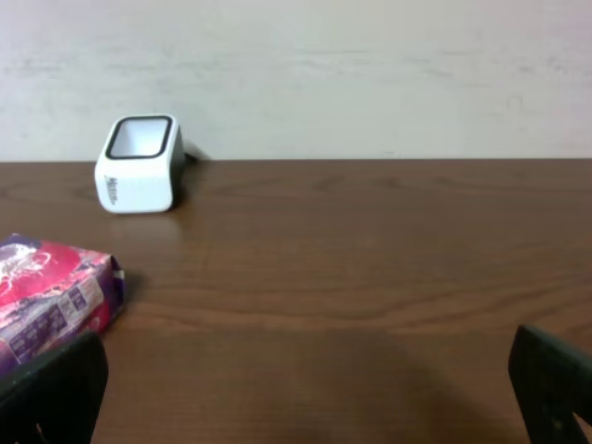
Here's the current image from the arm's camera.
Query: Range to point (475,21) in centimeters? Answer in a sentence.
Result: That's 49.3 centimeters.
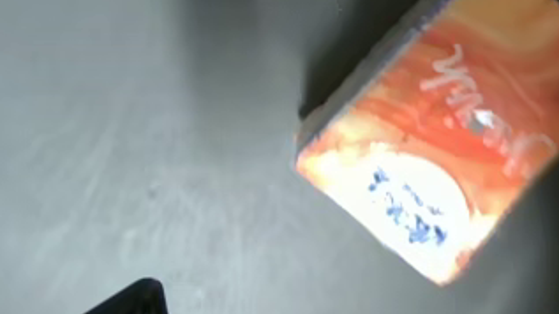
Query: Range to point (184,198) in centimeters? Answer in a sentence.
Result: That's 17.3 centimeters.
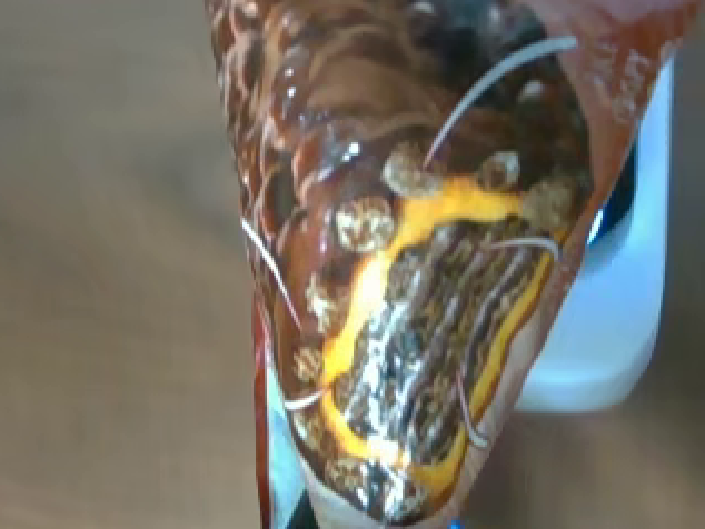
Query: Range to point (65,78) in centimeters? Answer in a sentence.
Result: That's 28.2 centimeters.
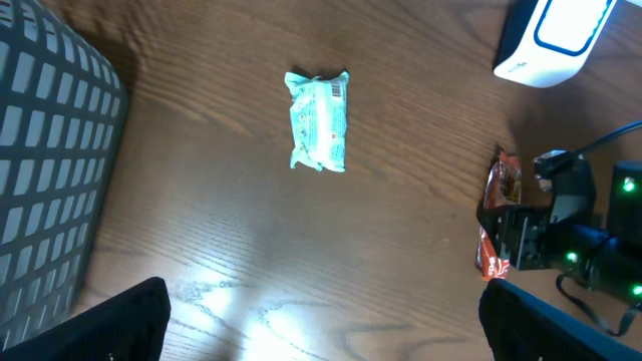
Query: Range to point (459,247) in centimeters? Answer in a sentence.
Result: That's 45.2 centimeters.
